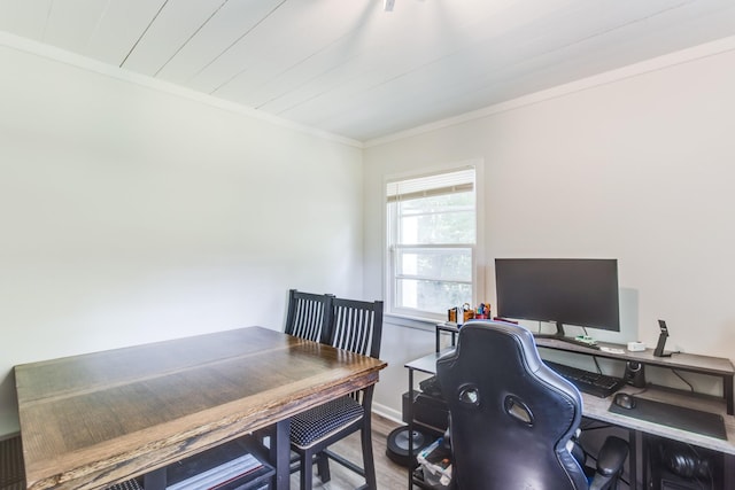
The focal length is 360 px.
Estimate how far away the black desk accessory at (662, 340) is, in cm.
174.0
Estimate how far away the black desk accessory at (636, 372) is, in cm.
182.7
